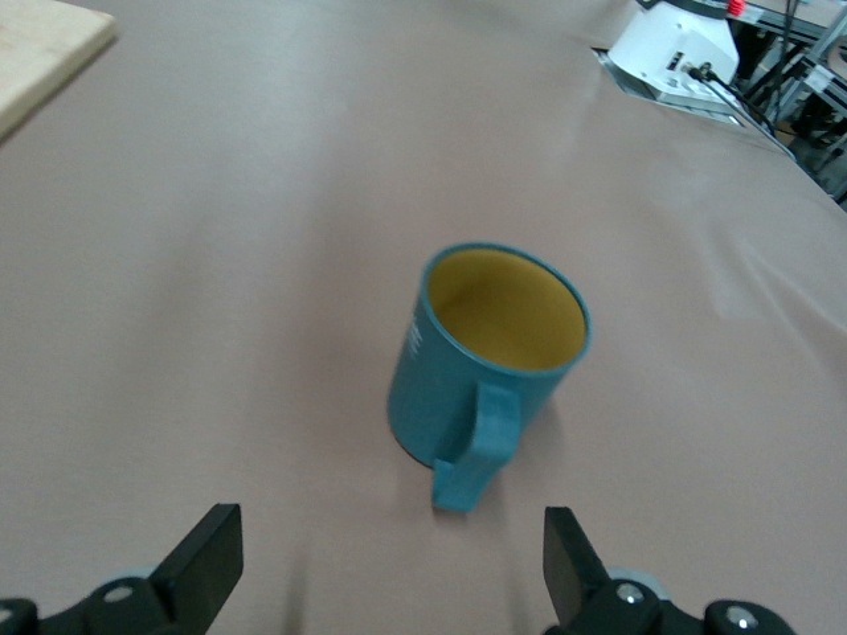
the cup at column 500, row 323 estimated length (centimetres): 11.8
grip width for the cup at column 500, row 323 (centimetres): 6.8
